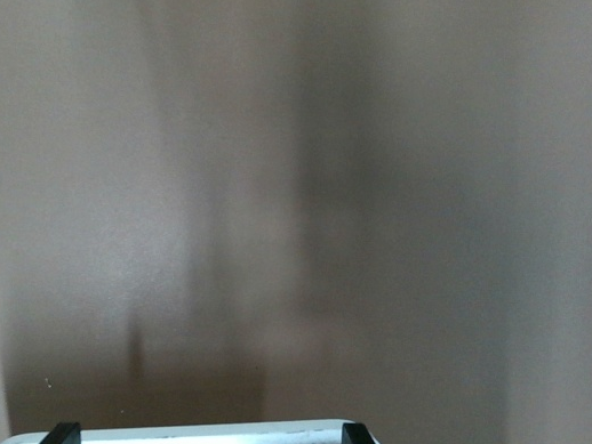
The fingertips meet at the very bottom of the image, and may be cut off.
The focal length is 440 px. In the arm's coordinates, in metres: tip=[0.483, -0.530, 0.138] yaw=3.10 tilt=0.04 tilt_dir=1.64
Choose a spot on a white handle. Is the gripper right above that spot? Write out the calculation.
White handle: pixel (180, 441)
Spot straight below the gripper: (224, 329)
Offset right in the image ≈ -0.014 m
Offset up in the image ≈ -0.007 m
Image right, in the arm's axes = (cos(yaw), sin(yaw)) = (cos(3.10), sin(3.10)) = (-0.999, 0.042)
Image up, in the arm's axes = (-sin(yaw), cos(yaw)) = (-0.042, -0.999)
Move = offset right × image right + offset up × image up = -0.014 × (-0.999, 0.042) + (-0.007) × (-0.042, -0.999) = (0.014, 0.006) m
Target = tip + move = (0.483, -0.530) + (0.014, 0.006) = (0.497, -0.524) m
Length of the move = √(0.014² + 0.006²) = 0.015 m
Lined up (within 0.02 m)? 0.015 < 0.02, so yes
